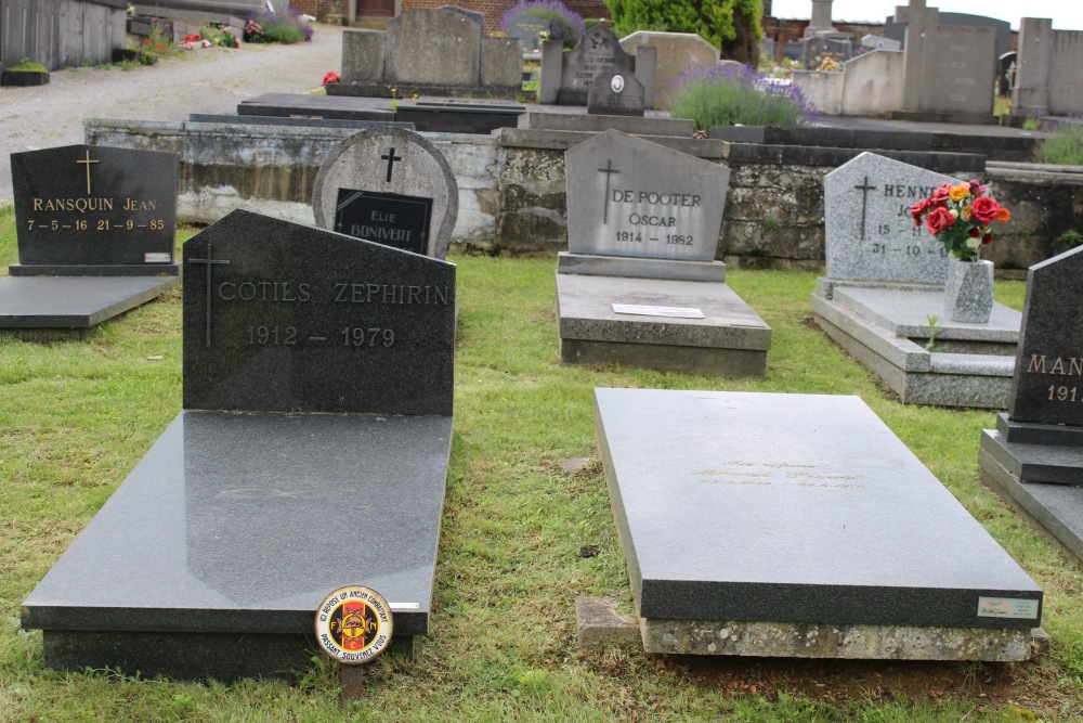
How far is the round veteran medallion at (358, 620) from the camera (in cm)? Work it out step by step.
Endpoints: (353, 585), (353, 665)
Physical size ≈ 19.6 cm
Size in pixels = 665 - 585 = 80 px
Focal length ≈ 1060 px
Depth = focal length × physical size / size in pixels = 1060 × 19.6 / 80 = 259.7 cm
